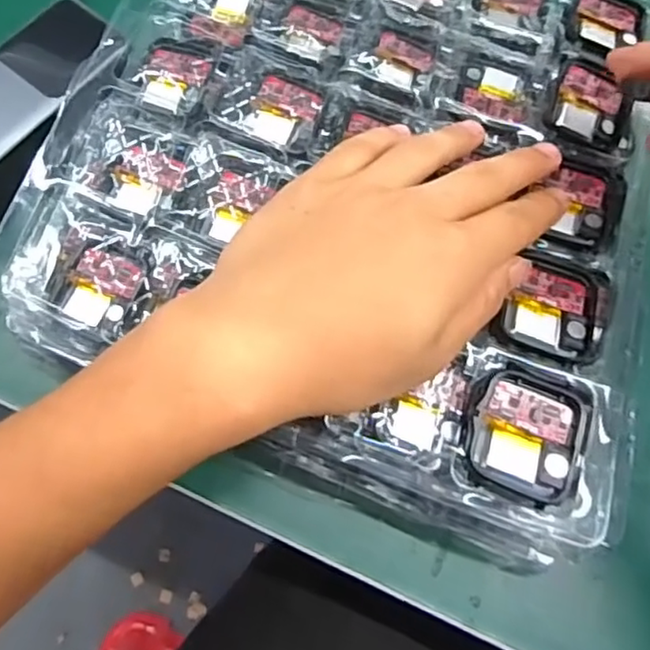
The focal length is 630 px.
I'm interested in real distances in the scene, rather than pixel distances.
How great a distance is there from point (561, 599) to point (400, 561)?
73 millimetres

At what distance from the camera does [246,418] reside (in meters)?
0.217

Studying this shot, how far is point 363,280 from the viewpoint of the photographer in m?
0.227

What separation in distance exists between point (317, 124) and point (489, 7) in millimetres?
129

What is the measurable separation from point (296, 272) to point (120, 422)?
0.262 feet

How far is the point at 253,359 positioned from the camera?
0.214m

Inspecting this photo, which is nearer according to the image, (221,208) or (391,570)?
(221,208)

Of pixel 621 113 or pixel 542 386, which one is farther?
pixel 621 113

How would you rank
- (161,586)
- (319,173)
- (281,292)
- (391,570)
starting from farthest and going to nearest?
(161,586) → (391,570) → (319,173) → (281,292)

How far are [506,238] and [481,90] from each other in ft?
0.373

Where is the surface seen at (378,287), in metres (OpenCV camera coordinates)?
(0.017, -0.015, 0.227)

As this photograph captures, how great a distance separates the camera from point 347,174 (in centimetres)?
25.9

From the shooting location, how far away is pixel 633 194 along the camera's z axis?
31.1cm

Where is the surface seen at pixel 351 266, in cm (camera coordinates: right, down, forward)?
(0.8, -2.3, 22.8)

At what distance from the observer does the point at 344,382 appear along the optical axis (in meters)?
0.228

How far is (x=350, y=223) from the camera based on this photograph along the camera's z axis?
0.782 ft

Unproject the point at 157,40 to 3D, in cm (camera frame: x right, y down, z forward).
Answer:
(-8.4, -14.4, 29.2)

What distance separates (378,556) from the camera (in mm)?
313

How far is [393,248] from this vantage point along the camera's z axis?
0.761 ft

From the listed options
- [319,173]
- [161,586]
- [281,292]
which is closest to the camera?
[281,292]

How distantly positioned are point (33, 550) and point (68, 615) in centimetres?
81.2

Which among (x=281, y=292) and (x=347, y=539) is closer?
(x=281, y=292)

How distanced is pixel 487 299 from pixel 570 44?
0.157m
